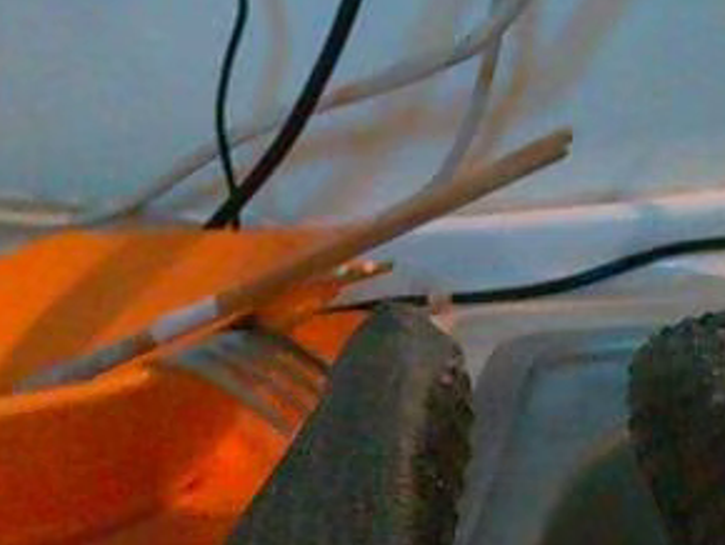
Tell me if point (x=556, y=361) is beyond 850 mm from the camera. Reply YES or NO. NO
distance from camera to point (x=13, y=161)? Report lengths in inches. 19.7 in
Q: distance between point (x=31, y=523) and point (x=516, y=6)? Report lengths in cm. 24.1 cm
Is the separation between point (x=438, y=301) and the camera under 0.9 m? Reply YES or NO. YES
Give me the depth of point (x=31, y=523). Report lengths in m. 0.279 m
